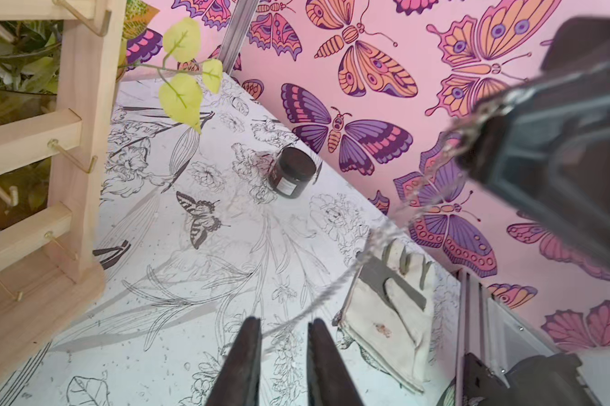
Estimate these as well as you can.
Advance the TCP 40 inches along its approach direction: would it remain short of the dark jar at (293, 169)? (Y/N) N.
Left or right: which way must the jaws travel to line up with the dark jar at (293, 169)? Right.
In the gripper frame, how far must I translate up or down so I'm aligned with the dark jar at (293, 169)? 6.4 inches down.
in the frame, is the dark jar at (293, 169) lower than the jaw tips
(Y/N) N.
